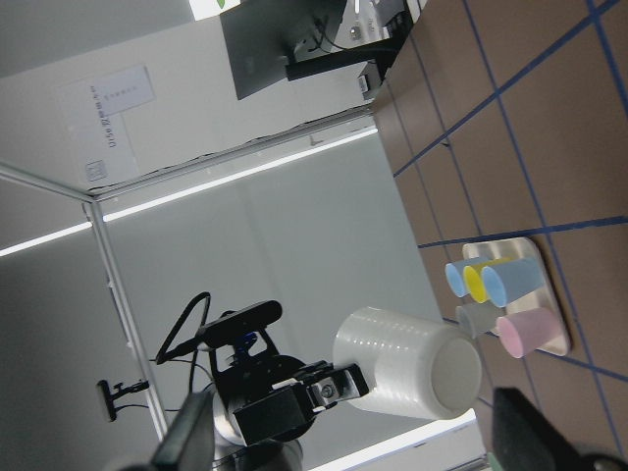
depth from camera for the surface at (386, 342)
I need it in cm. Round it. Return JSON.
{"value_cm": 35}
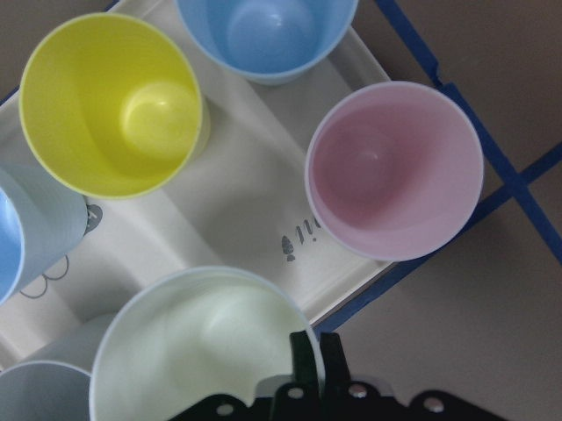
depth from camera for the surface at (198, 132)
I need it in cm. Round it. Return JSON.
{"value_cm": 17}
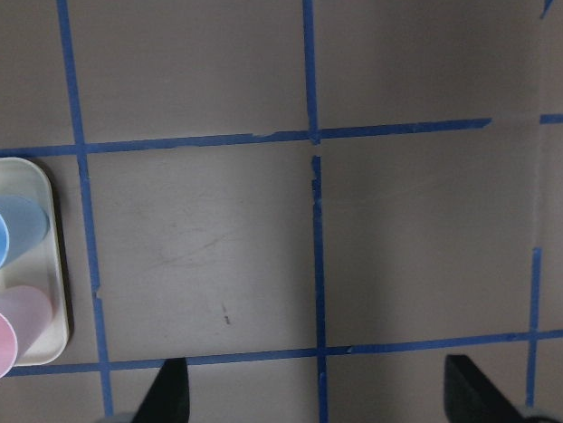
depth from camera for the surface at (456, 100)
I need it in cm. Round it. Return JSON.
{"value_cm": 44}
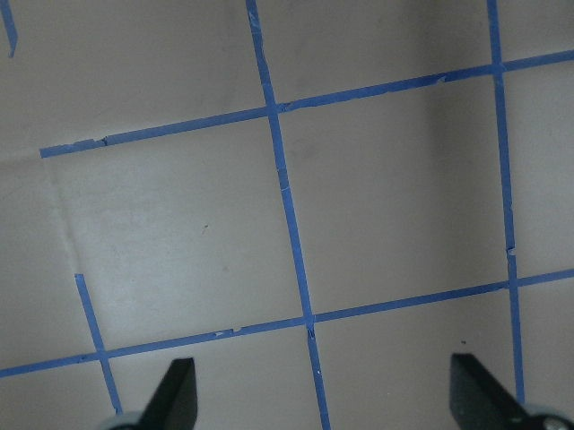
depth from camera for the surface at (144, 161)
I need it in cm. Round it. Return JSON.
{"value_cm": 45}
